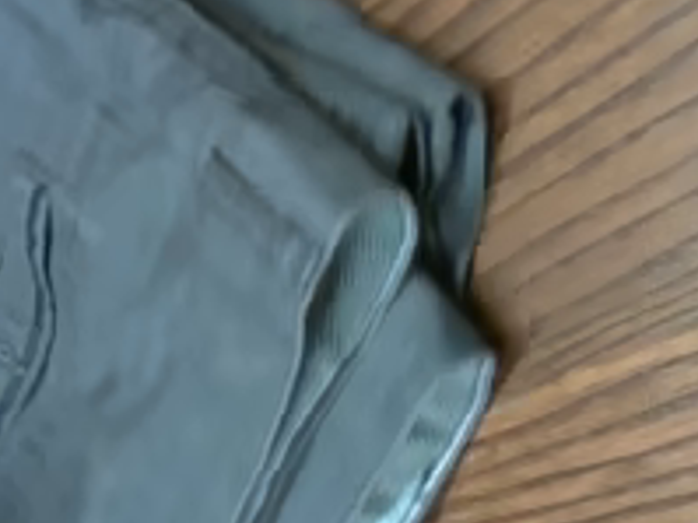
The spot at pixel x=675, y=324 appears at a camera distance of 25.0 centimetres.
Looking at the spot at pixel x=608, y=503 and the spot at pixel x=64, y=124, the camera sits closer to the spot at pixel x=608, y=503.
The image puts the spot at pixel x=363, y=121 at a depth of 29.1 centimetres.
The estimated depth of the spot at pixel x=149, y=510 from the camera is 33.2 centimetres.
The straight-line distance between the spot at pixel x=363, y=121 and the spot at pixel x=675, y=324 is 9.3 centimetres.
